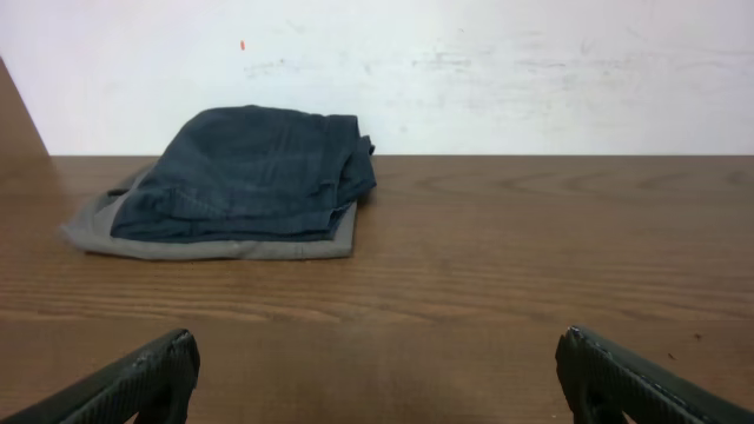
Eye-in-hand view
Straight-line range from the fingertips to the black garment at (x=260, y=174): 39.0 cm.
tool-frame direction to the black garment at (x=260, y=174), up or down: Down.
